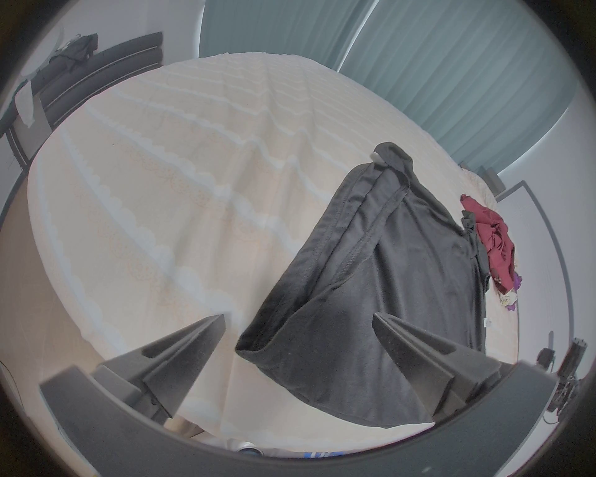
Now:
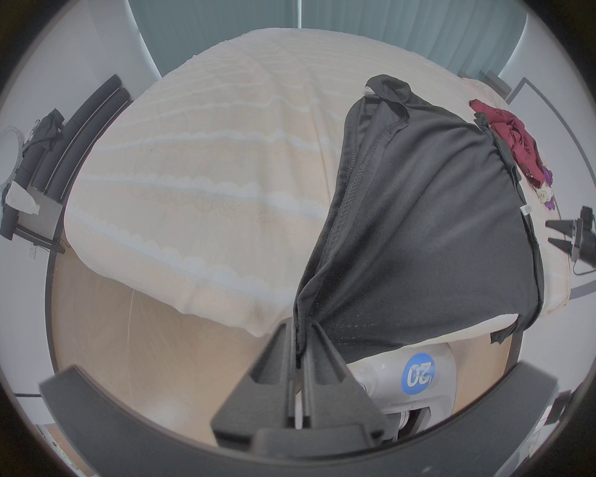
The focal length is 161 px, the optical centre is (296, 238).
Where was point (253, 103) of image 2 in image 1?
[230, 134]
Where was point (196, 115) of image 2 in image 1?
[171, 123]
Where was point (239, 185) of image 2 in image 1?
[156, 241]
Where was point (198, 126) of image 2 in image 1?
[163, 138]
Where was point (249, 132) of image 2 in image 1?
[201, 171]
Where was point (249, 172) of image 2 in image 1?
[173, 228]
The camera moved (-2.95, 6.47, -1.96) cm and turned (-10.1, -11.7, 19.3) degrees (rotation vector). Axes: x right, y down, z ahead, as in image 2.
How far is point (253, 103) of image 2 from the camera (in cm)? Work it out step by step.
Match in image 1: (230, 134)
Lens distortion: too large to triangulate
Estimated depth: about 18.7 cm
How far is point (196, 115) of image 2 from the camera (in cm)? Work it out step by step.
Match in image 1: (171, 123)
Lens distortion: too large to triangulate
Estimated depth: about 18.5 cm
